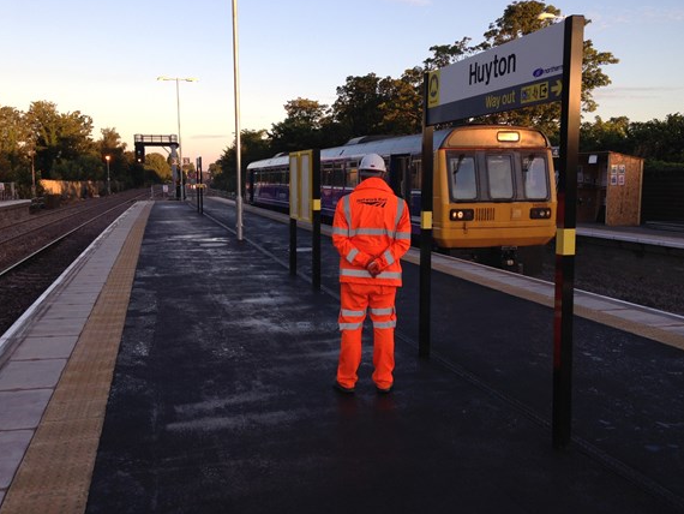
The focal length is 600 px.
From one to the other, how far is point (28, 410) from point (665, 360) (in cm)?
530

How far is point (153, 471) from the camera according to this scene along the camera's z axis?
3442mm

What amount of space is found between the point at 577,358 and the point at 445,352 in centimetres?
123

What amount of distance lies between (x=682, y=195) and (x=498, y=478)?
80.4 ft

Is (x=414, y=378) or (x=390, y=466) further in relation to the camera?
(x=414, y=378)

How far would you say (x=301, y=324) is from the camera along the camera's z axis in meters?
6.95

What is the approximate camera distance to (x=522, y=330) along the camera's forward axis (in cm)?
661

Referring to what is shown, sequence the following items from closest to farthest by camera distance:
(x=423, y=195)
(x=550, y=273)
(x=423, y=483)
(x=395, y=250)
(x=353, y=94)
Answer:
(x=423, y=483)
(x=395, y=250)
(x=423, y=195)
(x=550, y=273)
(x=353, y=94)

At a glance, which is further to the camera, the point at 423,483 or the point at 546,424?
the point at 546,424

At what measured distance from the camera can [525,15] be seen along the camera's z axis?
106 ft

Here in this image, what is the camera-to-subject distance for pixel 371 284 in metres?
4.49

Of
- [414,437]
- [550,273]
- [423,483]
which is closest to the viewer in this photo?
[423,483]

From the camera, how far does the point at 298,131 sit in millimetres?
62214

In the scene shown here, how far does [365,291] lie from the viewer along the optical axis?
4502 mm

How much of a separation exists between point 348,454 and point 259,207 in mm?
36813

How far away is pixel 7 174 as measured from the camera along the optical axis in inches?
2480

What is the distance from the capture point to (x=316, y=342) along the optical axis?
6170mm

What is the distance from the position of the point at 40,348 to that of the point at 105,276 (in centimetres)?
468

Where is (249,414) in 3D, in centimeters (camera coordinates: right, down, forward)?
(-65, 111, 426)

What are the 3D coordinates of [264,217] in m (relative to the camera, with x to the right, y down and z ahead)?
(-3.56, -1.80, 27.72)

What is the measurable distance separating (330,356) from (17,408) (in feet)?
8.49

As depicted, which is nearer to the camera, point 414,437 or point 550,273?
point 414,437

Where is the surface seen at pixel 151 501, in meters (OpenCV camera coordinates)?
(-0.97, 1.25, 3.12)
